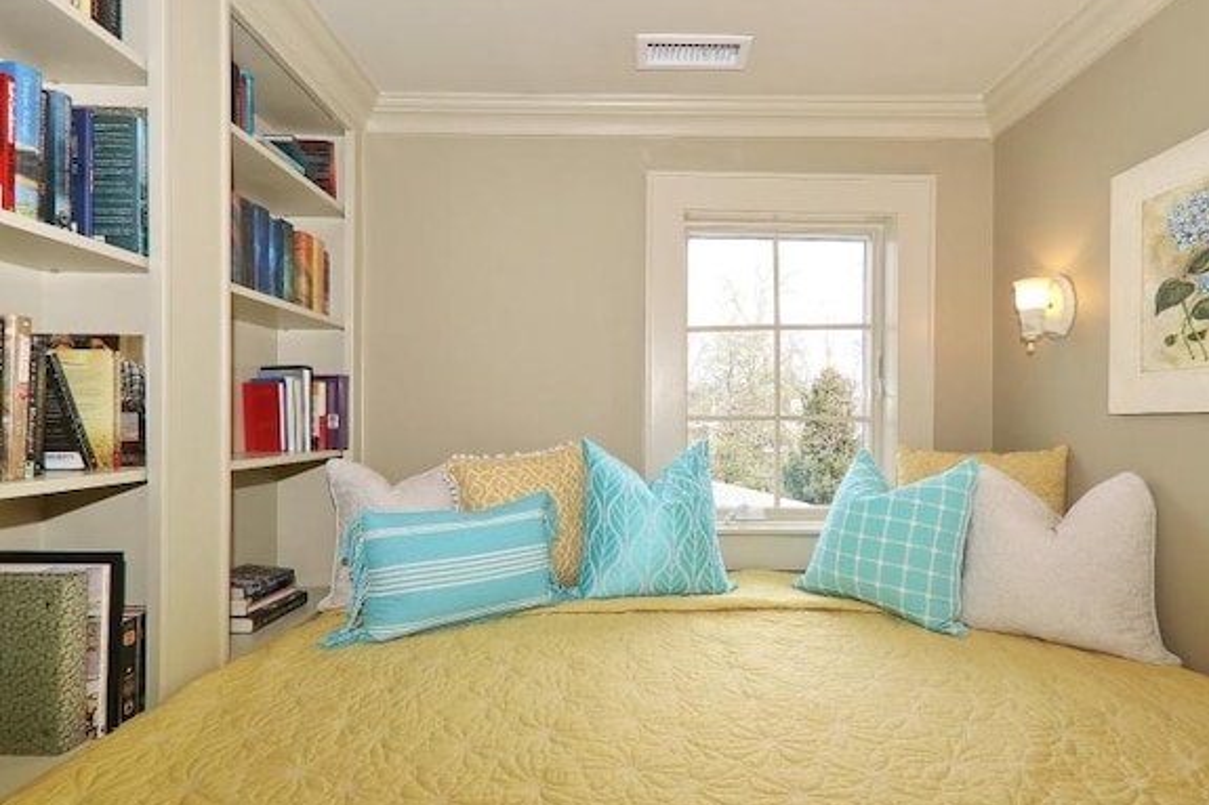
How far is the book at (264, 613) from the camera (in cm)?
212.3
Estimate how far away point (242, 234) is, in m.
1.950
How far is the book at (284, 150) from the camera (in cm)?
232.4
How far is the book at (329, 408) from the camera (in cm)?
245.7
